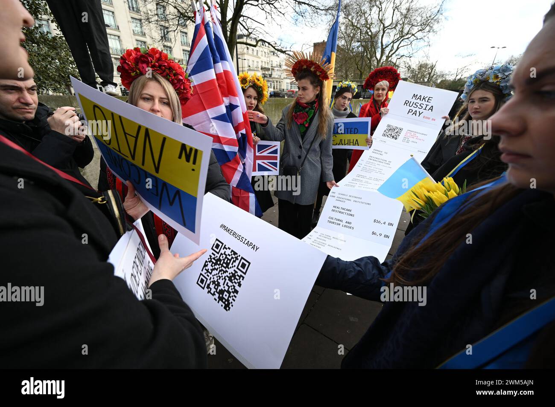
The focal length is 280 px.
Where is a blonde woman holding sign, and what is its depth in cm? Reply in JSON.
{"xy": [302, 142], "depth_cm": 186.0}
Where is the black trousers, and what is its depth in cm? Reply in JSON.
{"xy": [294, 218], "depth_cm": 198.3}
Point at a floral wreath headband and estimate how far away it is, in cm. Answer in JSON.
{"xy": [155, 65], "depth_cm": 116.3}
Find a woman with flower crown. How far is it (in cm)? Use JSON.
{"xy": [168, 104], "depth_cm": 117.3}
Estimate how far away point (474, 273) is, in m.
0.62
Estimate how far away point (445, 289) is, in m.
0.64
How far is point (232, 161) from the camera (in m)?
1.80
